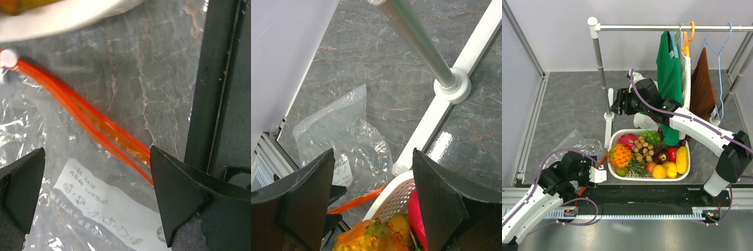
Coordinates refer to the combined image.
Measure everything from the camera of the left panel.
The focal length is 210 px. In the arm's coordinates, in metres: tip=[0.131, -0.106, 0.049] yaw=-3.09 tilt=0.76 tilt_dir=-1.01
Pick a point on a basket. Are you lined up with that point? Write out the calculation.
Basket: at (65, 21)
Where the gripper would land if lowered vertically: (115, 138)
Error right in the picture ≈ 0.009 m (measured parallel to the ground, though from here the point appears left of the landing spot)
Error up in the picture ≈ 0.077 m
Picture right, in the arm's axes = (cos(yaw), sin(yaw)) = (cos(-3.09), sin(-3.09)) = (-0.999, -0.052)
Picture up, in the arm's axes = (-sin(yaw), cos(yaw)) = (0.052, -0.999)
Move = error right × picture right + error up × picture up = 0.009 × (-0.999, -0.052) + 0.077 × (0.052, -0.999) = (-0.005, -0.077) m
Goal = tip + move = (0.131, -0.106) + (-0.005, -0.077) = (0.126, -0.183) m
Length of the move = √((-0.005)² + (-0.077)²) = 0.077 m
Lined up (within 0.02 m)? 0.077 ≥ 0.02, so no
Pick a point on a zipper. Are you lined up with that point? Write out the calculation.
Zipper: at (86, 117)
Where the gripper would land if lowered vertically: (115, 138)
Error right in the picture ≈ -0.027 m
Error up in the picture ≈ 0.017 m
Picture right, in the arm's axes = (cos(yaw), sin(yaw)) = (cos(-3.09), sin(-3.09)) = (-0.999, -0.052)
Picture up, in the arm's axes = (-sin(yaw), cos(yaw)) = (0.052, -0.999)
Move = error right × picture right + error up × picture up = -0.027 × (-0.999, -0.052) + 0.017 × (0.052, -0.999) = (0.028, -0.016) m
Goal = tip + move = (0.131, -0.106) + (0.028, -0.016) = (0.159, -0.122) m
Length of the move = √(0.028² + (-0.016)²) = 0.032 m
Lined up (within 0.02 m)? 0.032 ≥ 0.02, so no
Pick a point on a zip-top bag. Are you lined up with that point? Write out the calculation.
Zip-top bag: at (18, 131)
Where the gripper would land if lowered vertically: (115, 138)
Error right in the picture ≈ -0.119 m
Error up in the picture ≈ -0.006 m (measured parallel to the ground, though from here the point appears above the landing spot)
Picture right, in the arm's axes = (cos(yaw), sin(yaw)) = (cos(-3.09), sin(-3.09)) = (-0.999, -0.052)
Picture up, in the arm's axes = (-sin(yaw), cos(yaw)) = (0.052, -0.999)
Move = error right × picture right + error up × picture up = -0.119 × (-0.999, -0.052) + (-0.006) × (0.052, -0.999) = (0.119, 0.012) m
Goal = tip + move = (0.131, -0.106) + (0.119, 0.012) = (0.250, -0.094) m
Length of the move = √(0.119² + 0.012²) = 0.120 m
Lined up (within 0.02 m)? 0.120 ≥ 0.02, so no
